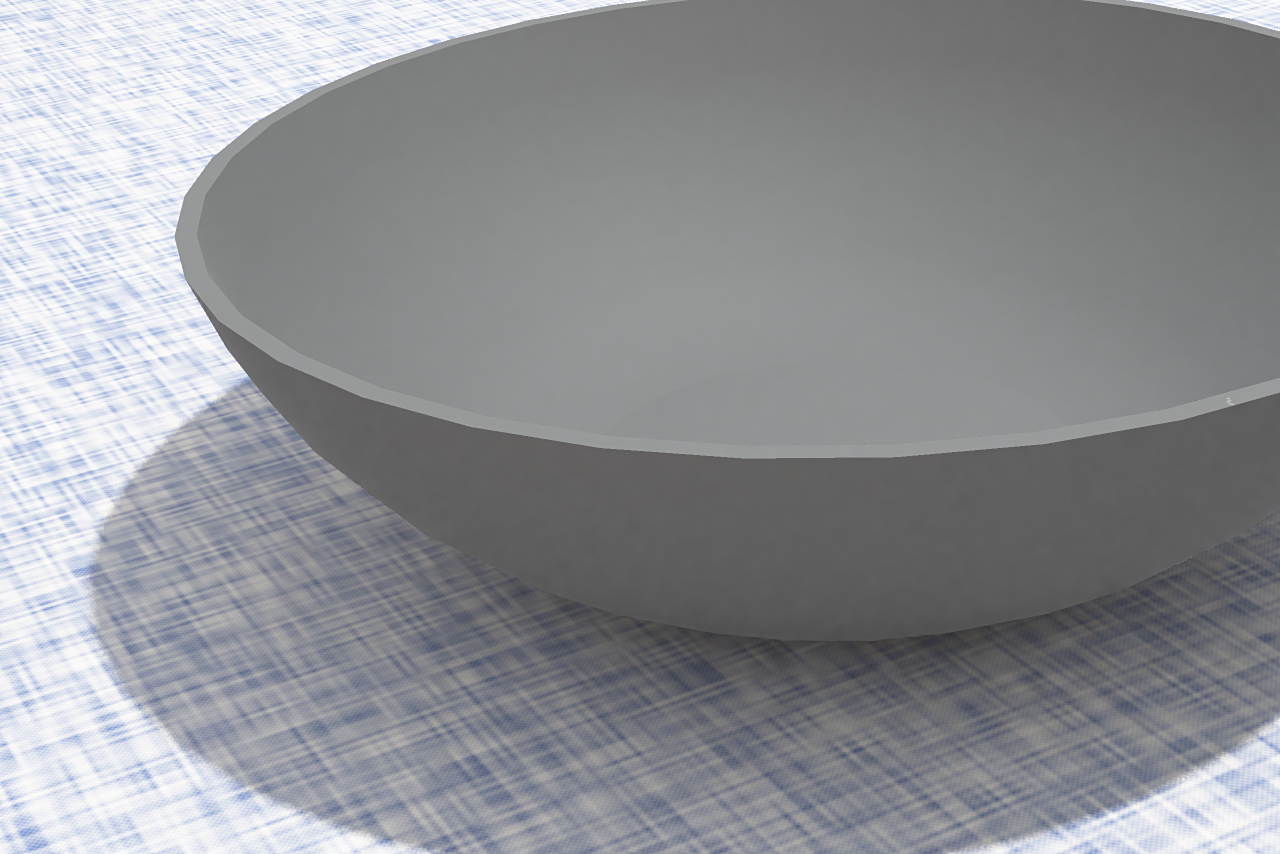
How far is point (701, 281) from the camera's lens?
39.6 centimetres

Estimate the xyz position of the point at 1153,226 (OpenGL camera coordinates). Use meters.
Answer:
(0.084, 0.033, -0.379)

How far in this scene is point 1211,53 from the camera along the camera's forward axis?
14.89 inches

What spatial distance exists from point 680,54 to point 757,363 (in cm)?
6.0

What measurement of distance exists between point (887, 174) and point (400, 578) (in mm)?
123

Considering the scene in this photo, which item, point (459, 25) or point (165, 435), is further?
point (459, 25)

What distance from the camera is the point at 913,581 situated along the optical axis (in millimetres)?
264

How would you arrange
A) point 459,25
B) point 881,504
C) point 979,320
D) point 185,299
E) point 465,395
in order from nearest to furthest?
1. point 881,504
2. point 465,395
3. point 979,320
4. point 185,299
5. point 459,25

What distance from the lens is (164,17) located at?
1.984 feet

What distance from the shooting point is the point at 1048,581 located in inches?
10.69

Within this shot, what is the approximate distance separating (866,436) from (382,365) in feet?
0.245

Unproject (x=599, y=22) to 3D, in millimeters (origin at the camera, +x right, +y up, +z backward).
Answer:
(-7, 70, -401)

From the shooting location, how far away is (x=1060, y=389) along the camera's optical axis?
1.203ft

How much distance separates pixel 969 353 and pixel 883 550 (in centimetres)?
12.8

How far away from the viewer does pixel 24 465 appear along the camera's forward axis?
1.223 ft

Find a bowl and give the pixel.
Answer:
[780, 301]

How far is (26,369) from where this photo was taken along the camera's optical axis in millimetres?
407

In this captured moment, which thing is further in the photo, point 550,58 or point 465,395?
point 550,58
